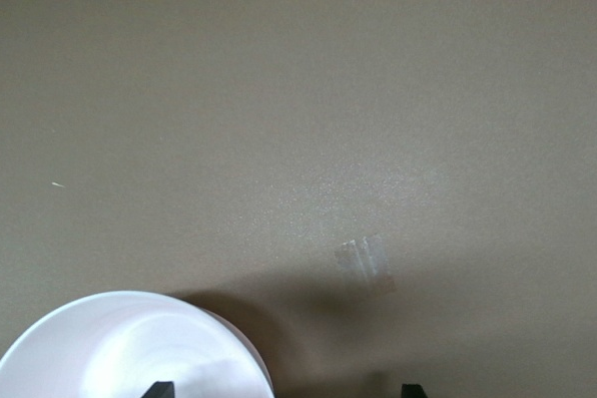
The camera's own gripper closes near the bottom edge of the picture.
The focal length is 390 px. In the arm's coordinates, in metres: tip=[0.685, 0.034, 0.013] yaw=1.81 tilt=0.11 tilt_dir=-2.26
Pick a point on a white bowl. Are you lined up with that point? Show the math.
White bowl: pixel (75, 371)
Spot straight below the gripper: (294, 375)
Error right in the image ≈ -0.102 m
Error up in the image ≈ 0.004 m
Image right, in the arm's axes = (cos(yaw), sin(yaw)) = (cos(1.81), sin(1.81)) = (-0.237, 0.972)
Image up, in the arm's axes = (-sin(yaw), cos(yaw)) = (-0.972, -0.237)
Move = error right · image right + error up · image up = -0.102 · (-0.237, 0.972) + 0.004 · (-0.972, -0.237) = (0.020, -0.100) m
Goal = tip + move = (0.685, 0.034) + (0.020, -0.100) = (0.705, -0.066) m
Length of the move = √(0.020² + (-0.100)²) = 0.102 m
Lined up (within 0.02 m)? 0.102 ≥ 0.02, so no
